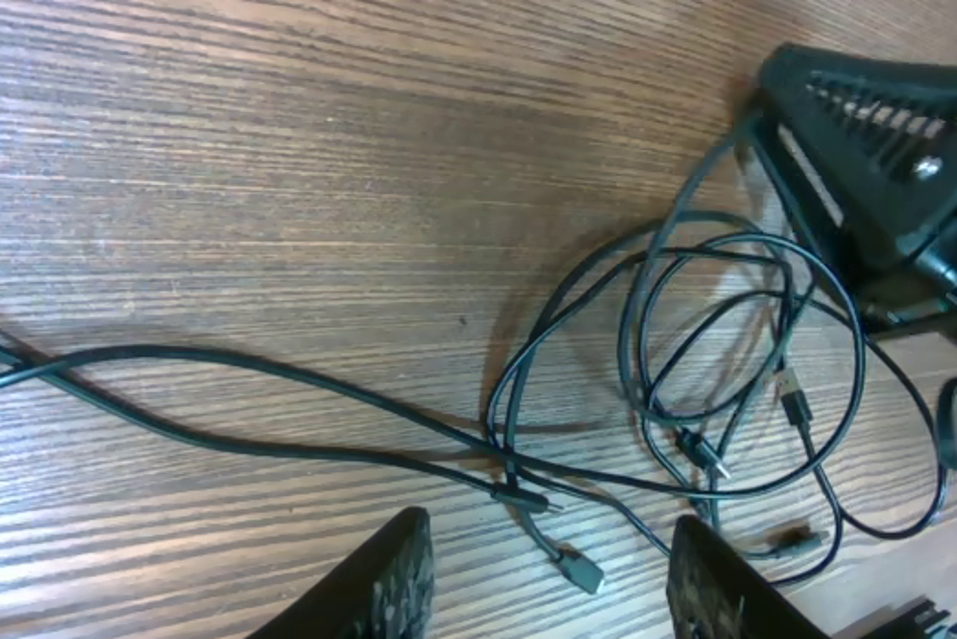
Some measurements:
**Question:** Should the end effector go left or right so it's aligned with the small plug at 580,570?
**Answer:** right

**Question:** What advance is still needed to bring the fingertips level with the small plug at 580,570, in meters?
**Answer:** 0.123 m or so.

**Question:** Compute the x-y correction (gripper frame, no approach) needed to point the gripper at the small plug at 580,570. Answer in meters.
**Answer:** Shift 0.010 m to the right and 0.143 m down.

